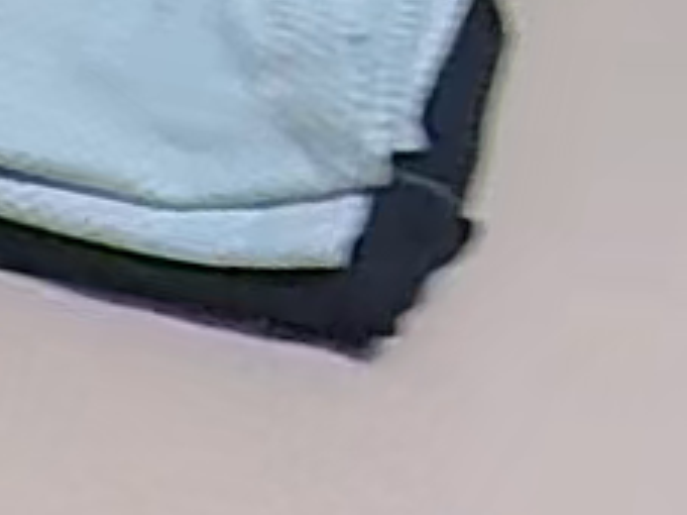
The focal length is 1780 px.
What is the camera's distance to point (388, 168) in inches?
26.37

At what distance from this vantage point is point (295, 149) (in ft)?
2.18

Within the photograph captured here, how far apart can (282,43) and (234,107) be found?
0.114ft

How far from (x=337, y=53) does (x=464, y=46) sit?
0.09 metres

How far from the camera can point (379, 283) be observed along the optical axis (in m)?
0.69

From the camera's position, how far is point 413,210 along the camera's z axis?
27.41 inches

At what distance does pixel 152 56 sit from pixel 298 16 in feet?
0.20

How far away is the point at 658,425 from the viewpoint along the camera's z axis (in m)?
1.16

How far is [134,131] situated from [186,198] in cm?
3.3

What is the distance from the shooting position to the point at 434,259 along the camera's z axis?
0.69 meters

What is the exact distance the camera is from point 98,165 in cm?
66.1

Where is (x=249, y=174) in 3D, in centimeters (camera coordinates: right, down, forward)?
(-3.5, -3.1, 66.3)

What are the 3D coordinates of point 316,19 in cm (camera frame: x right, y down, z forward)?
(-1.1, -9.2, 69.4)

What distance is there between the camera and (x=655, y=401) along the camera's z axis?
1.17m

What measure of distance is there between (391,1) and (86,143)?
0.461 ft

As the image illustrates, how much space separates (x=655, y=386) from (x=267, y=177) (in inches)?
21.87

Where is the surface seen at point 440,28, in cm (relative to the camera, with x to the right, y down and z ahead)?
(3.9, -9.3, 73.1)

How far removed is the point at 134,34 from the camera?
0.69 meters
